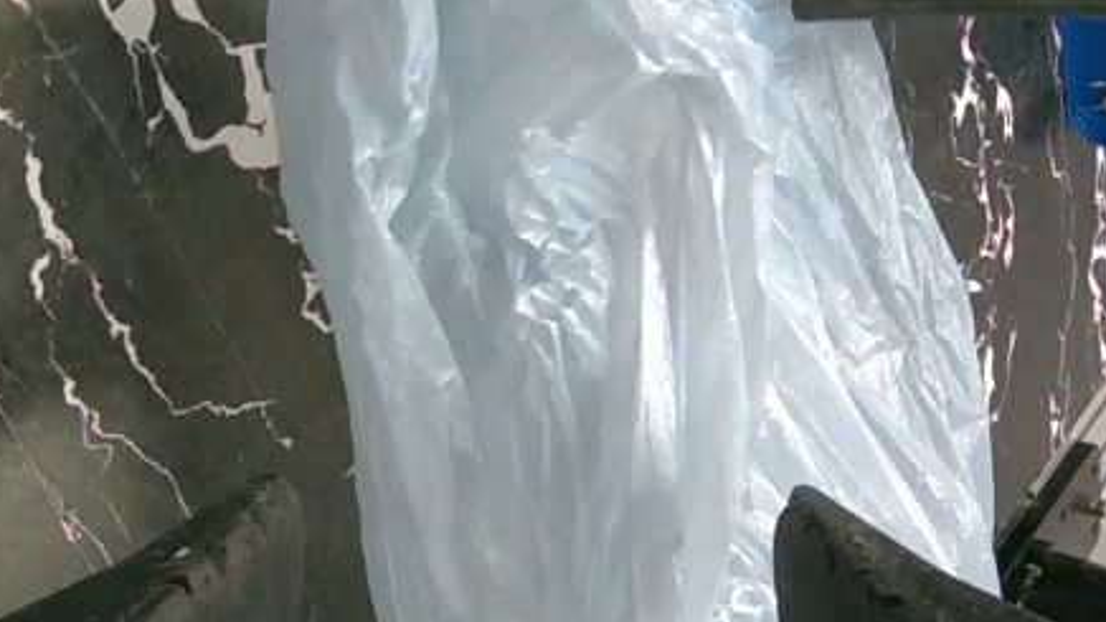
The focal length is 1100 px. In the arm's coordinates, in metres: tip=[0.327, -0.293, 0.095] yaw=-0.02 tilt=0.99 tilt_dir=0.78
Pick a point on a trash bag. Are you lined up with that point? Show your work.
Trash bag: pixel (605, 194)
Spot straight below the gripper: (444, 471)
Offset right in the picture ≈ 0.021 m
Offset up in the picture ≈ 0.040 m
Picture right, in the arm's axes = (cos(yaw), sin(yaw)) = (cos(-0.02), sin(-0.02)) = (1.000, -0.020)
Picture up, in the arm's axes = (-sin(yaw), cos(yaw)) = (0.020, 1.000)
Move = offset right × picture right + offset up × picture up = 0.021 × (1.000, -0.020) + 0.040 × (0.020, 1.000) = (0.022, 0.040) m
New position = tip + move = (0.327, -0.293) + (0.022, 0.040) = (0.349, -0.253) m
Distance to move = √(0.022² + 0.040²) = 0.046 m
Lined up (within 0.02 m)? 0.046 ≥ 0.02, so no
